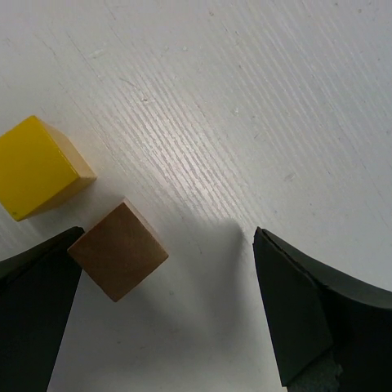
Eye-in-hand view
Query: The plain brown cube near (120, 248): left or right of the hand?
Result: left
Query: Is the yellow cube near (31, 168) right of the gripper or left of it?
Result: left
